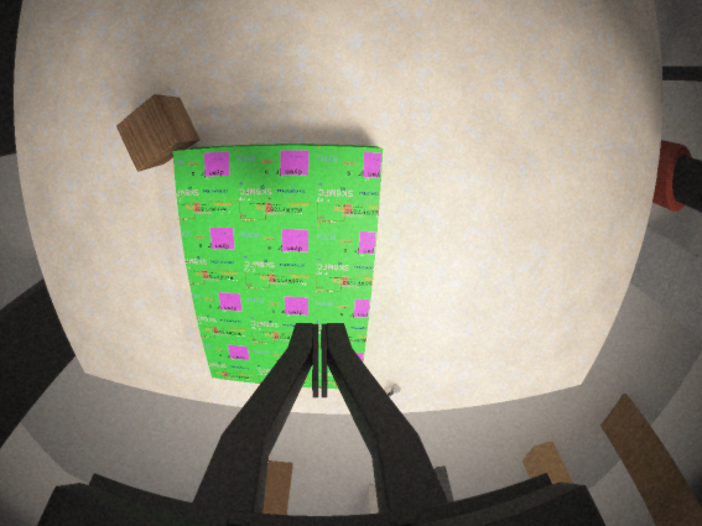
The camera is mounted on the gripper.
Homework: given the wrist camera view, must the robot's hand move up or down to point directly at pixel <571, 317>? Answer: down
How far must the fingertips go to be at the book? A rough figure will do. Answer: 11 cm
Measure the sideways offset of the block from the jaws. A rough figure will do. Answer: left: 12 cm
